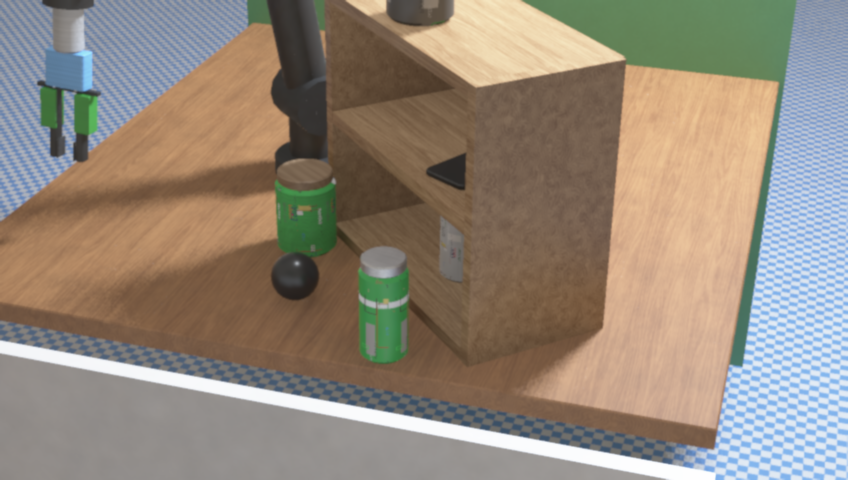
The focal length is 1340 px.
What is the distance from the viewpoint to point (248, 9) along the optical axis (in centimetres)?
275.2

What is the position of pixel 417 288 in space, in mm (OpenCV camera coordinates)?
(-9, 64, 1772)

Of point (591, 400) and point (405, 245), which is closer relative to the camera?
point (591, 400)

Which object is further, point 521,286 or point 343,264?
point 343,264

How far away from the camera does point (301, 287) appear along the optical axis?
1741 mm

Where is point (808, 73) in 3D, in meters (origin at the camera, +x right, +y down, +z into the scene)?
(1.241, -0.537, 4.316)

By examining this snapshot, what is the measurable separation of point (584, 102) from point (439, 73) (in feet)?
0.562

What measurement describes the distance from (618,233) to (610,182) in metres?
0.345

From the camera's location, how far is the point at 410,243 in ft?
6.179

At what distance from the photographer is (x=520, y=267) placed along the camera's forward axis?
5.282 feet

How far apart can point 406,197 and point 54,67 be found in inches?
20.91

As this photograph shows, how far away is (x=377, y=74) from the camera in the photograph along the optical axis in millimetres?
1862

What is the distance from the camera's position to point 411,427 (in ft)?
4.091

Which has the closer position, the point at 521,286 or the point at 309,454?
the point at 309,454

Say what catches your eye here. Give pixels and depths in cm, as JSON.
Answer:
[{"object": "jar", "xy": [383, 305], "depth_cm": 159.6}]

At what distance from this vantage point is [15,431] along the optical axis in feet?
4.579

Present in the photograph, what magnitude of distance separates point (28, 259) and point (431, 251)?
0.562m

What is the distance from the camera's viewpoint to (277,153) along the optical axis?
82.89 inches
